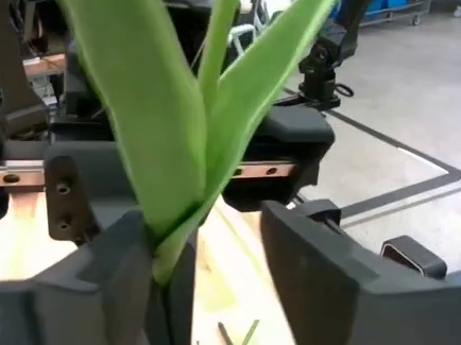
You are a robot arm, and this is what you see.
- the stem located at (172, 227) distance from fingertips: 1.5 cm
